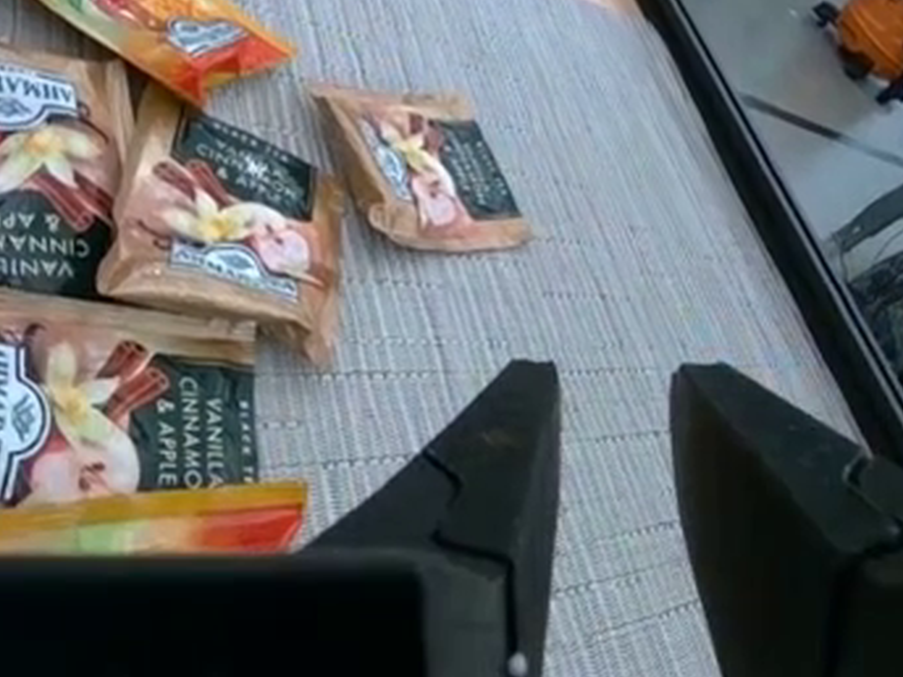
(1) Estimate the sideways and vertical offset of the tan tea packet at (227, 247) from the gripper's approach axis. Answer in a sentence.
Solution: Shift 9.0 cm left and 2.5 cm down.
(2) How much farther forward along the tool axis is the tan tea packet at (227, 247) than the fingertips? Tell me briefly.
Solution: Around 10.9 cm forward.
